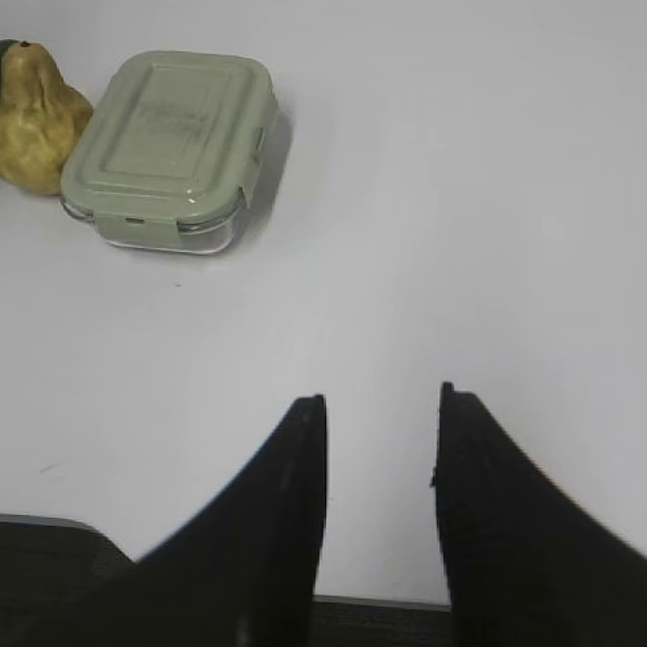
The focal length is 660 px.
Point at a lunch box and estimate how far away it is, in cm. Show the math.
Position in the image: (170, 146)
Endpoints: (89, 124), (259, 174)
Size in the image = √((259 − 89)² + (174 − 124)²) = 177 px
Physical size ≈ 10.4 cm
Distance = focal length × physical size ÷ size in the image = 660 × 10.4 ÷ 177 = 38.8 cm
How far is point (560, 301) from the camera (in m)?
0.40
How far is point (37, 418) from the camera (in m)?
0.35
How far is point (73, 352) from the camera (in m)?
0.37
